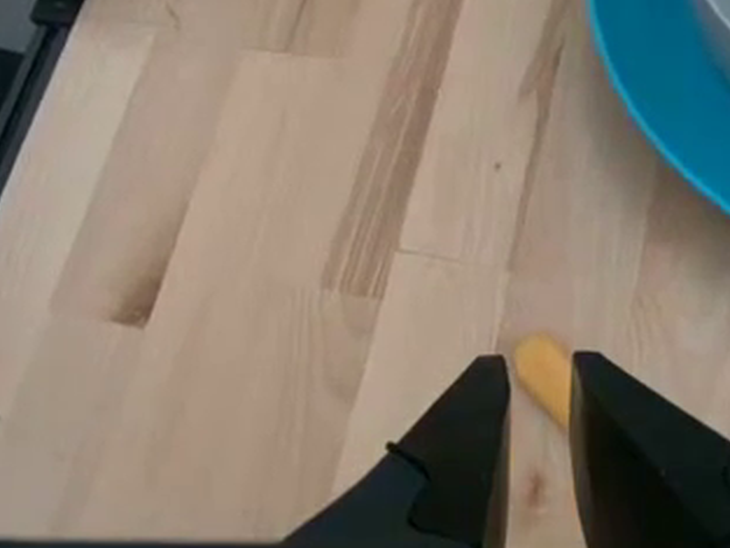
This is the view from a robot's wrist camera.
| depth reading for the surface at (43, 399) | 31.4 cm |
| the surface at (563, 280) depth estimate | 27.5 cm |
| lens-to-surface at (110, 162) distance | 34.1 cm |
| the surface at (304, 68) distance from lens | 33.0 cm |
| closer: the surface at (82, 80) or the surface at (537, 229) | the surface at (537, 229) |
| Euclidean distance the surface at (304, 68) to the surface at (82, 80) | 10.5 cm |
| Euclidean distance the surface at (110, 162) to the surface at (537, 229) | 18.7 cm |
